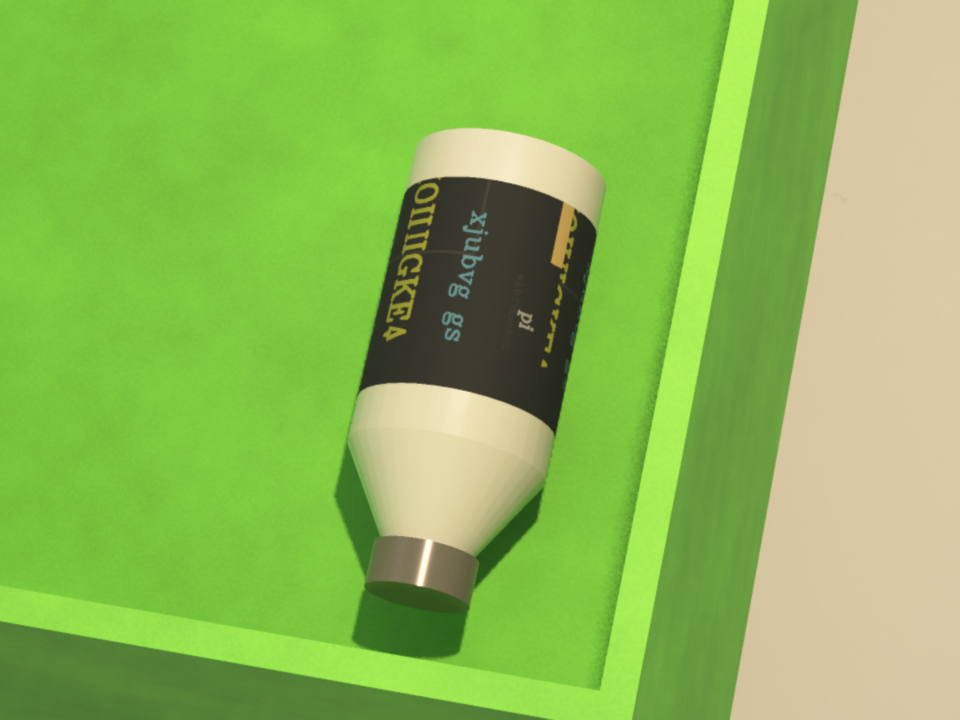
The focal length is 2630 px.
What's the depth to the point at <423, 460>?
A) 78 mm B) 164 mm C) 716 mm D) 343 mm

C) 716 mm

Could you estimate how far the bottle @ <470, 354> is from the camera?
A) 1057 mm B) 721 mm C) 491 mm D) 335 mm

B) 721 mm

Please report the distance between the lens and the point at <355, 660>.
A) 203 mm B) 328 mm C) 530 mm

C) 530 mm

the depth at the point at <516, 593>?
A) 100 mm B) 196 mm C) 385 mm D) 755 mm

D) 755 mm

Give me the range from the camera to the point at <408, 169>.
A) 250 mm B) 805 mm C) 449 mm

B) 805 mm

